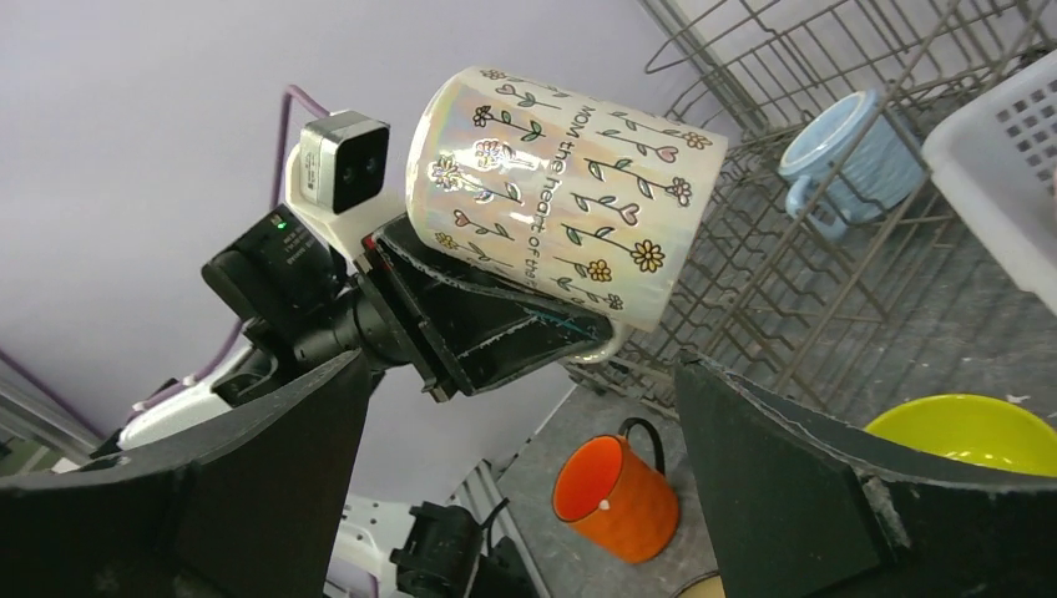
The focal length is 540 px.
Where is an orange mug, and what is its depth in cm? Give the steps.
Location: (615, 501)
Endpoints: (577, 451), (677, 523)
Size in the image = √((677 - 577)² + (523 - 451)²) = 123 px
Real size ≈ 10.9 cm
Depth = focal length · real size / size in the image = 540 · 10.9 / 123 = 47.9 cm
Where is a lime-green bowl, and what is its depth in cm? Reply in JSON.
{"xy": [970, 429], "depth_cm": 32.4}
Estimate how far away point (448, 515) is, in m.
0.535
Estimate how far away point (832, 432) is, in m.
0.088
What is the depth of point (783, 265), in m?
0.624
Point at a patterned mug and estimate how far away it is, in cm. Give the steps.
Location: (560, 181)
Endpoints: (415, 135), (693, 240)
Size in the image = √((693 - 415)² + (240 - 135)²) = 297 px
Real size ≈ 11.5 cm
Depth = focal length · real size / size in the image = 540 · 11.5 / 297 = 20.9 cm
